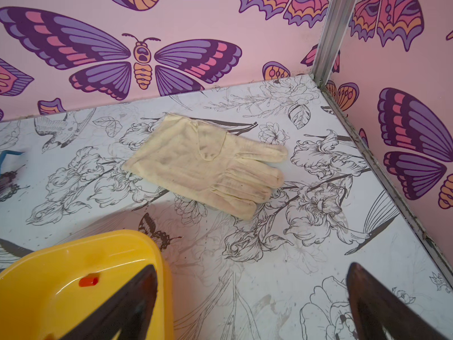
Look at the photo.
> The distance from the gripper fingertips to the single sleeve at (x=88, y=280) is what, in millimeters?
approx 241 mm
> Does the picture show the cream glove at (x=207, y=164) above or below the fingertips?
In the picture, the cream glove at (x=207, y=164) is above the fingertips.
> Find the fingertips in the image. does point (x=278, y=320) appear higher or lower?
Point (x=278, y=320) is lower in the image.
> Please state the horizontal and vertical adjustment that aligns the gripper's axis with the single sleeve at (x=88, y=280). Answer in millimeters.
To center the single sleeve at (x=88, y=280) on the tool axis, the gripper moves 191 mm to the left and 124 mm down.
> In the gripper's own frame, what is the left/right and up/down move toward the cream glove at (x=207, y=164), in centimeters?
In the gripper's own frame, pointing the fingers straight at the cream glove at (x=207, y=164) calls for a shift of 7.4 cm to the left and 5.2 cm down.
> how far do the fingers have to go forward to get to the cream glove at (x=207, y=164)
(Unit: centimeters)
Around 22.3 cm forward.
